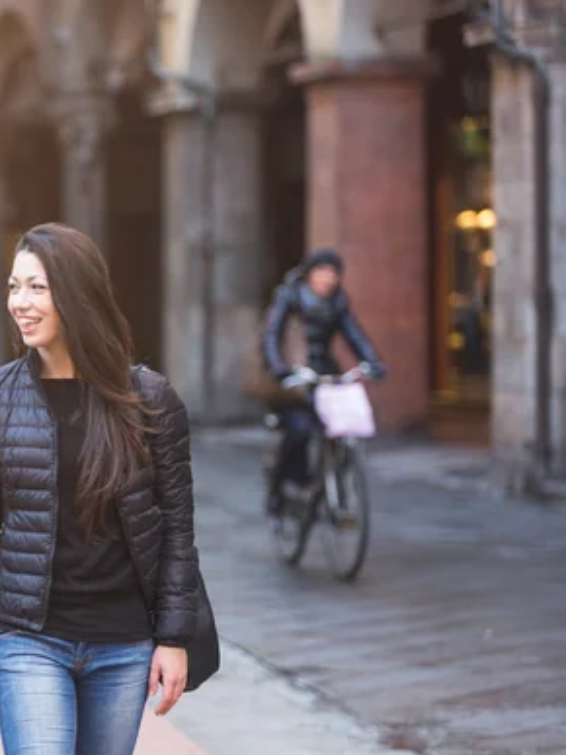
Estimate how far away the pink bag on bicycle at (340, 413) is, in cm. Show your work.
Edge pixels: (315, 409), (372, 409)
Real size ≈ 25.9 cm
Size in the image = 372 − 315 = 57 px
Focal length ≈ 2510 px
Distance from the camera = focal length × real size / size in the image = 2510 × 25.9 / 57 = 1140.5 cm
